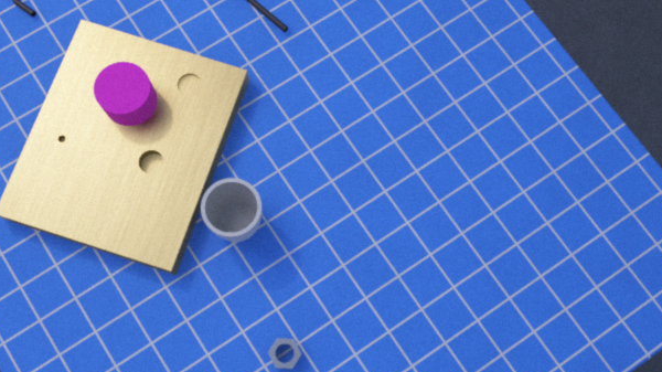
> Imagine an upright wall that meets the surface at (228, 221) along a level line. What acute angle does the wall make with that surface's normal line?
Approx. 0°.
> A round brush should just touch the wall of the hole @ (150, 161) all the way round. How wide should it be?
Approx. 2.3 centimeters.
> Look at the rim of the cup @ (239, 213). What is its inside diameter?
Approx. 4.5 centimeters.
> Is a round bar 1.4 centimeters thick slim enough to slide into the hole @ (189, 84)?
Yes.
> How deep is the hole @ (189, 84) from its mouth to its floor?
Approx. 0.3 centimeters.
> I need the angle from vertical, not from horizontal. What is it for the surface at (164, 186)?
Approx. 90°.
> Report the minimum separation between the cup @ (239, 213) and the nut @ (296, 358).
Approx. 9.2 centimeters.
